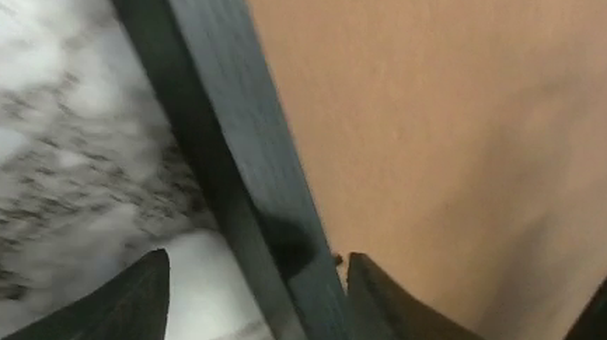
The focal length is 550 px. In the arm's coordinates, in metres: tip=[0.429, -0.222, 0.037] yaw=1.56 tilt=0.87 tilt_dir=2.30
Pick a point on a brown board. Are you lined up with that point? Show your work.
Brown board: at (470, 14)
Where the gripper would land if lowered straight down: (241, 257)
Error right in the picture ≈ 0.112 m
Error up in the picture ≈ 0.064 m
Picture right, in the arm's axes = (cos(yaw), sin(yaw)) = (cos(1.56), sin(1.56)) = (0.011, 1.000)
Picture up, in the arm's axes = (-sin(yaw), cos(yaw)) = (-1.000, 0.011)
Move = error right * picture right + error up * picture up = 0.112 * (0.011, 1.000) + 0.064 * (-1.000, 0.011) = (-0.063, 0.113) m
Goal = tip + move = (0.429, -0.222) + (-0.063, 0.113) = (0.366, -0.109) m
Distance to move = sqrt((-0.063)^2 + 0.113^2) = 0.129 m
Lined up (within 0.02 m)? 0.129 >= 0.02, so no
